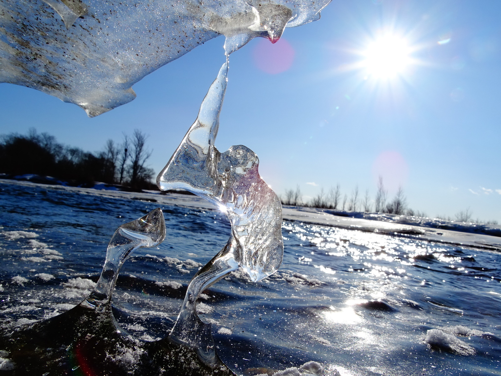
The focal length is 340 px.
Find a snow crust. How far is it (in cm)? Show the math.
Location: (448, 342)
Edges: (426, 334), (475, 352)
Size in pixels = sqrt((475 - 426)^2 + (352 - 334)^2) = 52 px
Actual size: about 12.0 cm
Depth = focal length * actual size / size in pixels = 340 * 12.0 / 52 = 78.5 cm
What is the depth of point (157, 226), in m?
0.643
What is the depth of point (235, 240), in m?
0.625
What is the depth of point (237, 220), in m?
0.626
